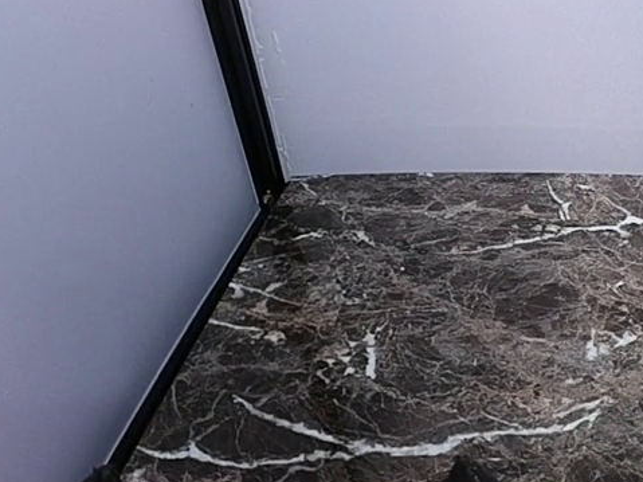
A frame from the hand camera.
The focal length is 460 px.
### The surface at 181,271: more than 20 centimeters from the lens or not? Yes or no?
yes

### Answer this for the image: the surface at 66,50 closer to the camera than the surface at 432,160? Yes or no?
yes

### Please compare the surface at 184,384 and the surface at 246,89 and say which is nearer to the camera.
the surface at 184,384

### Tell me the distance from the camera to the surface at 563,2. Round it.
37 centimeters

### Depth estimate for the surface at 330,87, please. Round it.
48 centimeters

